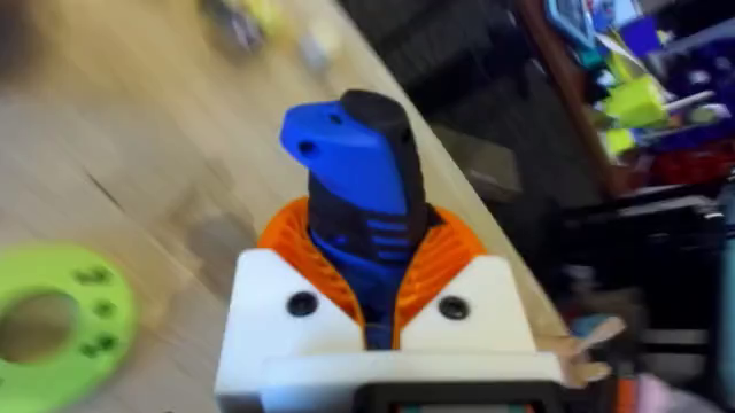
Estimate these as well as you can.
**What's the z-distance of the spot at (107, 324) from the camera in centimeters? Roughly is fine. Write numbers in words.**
twenty-three centimetres

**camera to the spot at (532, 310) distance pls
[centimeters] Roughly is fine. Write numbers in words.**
fifty-eight centimetres

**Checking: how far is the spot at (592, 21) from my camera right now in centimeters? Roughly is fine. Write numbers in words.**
one hundred thirty-four centimetres

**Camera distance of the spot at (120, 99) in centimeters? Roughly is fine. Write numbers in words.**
twenty-nine centimetres

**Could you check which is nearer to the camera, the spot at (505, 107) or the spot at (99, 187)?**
the spot at (99, 187)

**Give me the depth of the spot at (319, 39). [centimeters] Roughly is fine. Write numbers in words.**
forty-one centimetres

